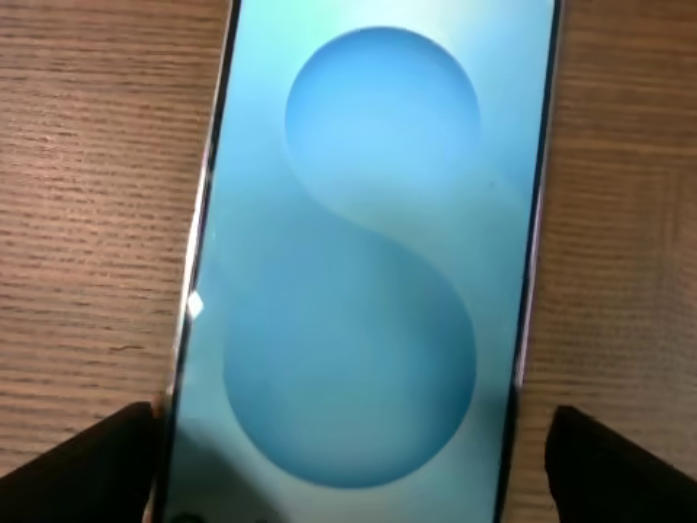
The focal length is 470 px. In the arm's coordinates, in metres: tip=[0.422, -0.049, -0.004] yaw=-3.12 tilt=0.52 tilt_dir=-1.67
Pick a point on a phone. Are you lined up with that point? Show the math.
Phone: pixel (355, 307)
Where the gripper would land: (355, 427)
Offset right in the picture: about 0.000 m
Offset up in the picture: about 0.025 m
Picture right, in the arm's axes = (cos(yaw), sin(yaw)) = (cos(-3.12), sin(-3.12)) = (-1.000, -0.022)
Picture up, in the arm's axes = (-sin(yaw), cos(yaw)) = (0.022, -1.000)
Move = offset right * picture right + offset up * picture up = 0.000 * (-1.000, -0.022) + 0.025 * (0.022, -1.000) = (0.001, -0.025) m
New position = tip + move = (0.422, -0.049) + (0.001, -0.025) = (0.423, -0.074) m
Length of the move = sqrt(0.001^2 + (-0.025)^2) = 0.025 m
Lined up (within 0.02 m)? 0.025 >= 0.02, so no
